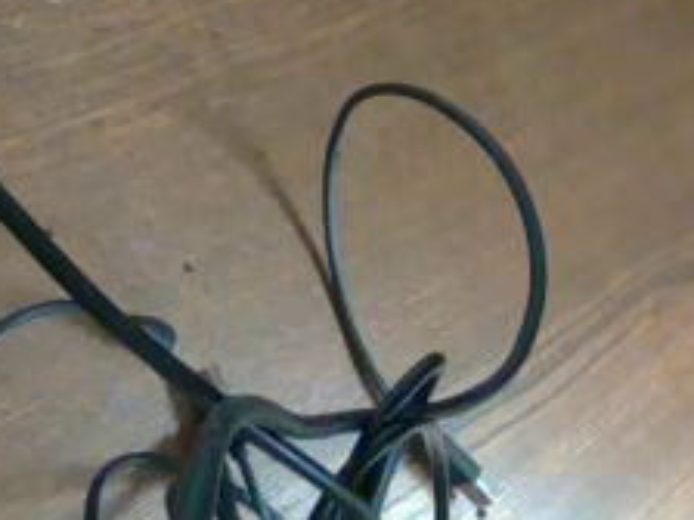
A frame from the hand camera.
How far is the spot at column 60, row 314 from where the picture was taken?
The depth is 30.9 centimetres.
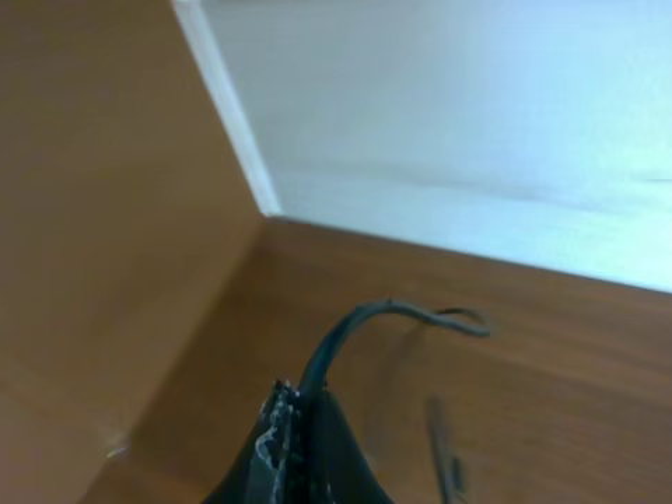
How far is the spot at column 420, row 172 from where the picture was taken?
The depth is 59.3 centimetres.
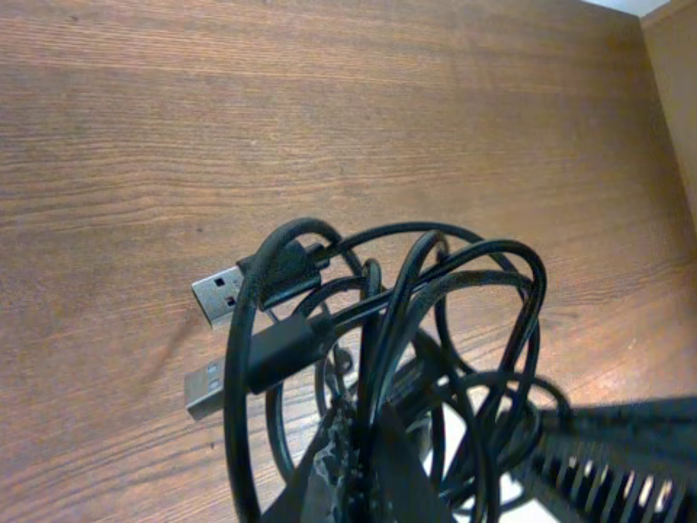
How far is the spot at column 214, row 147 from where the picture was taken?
The depth is 34.8 centimetres.
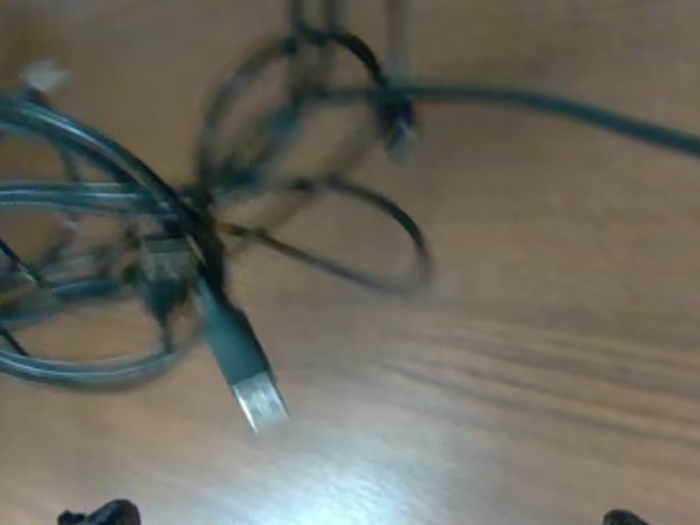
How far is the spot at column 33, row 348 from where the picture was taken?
The depth is 67.0 centimetres.
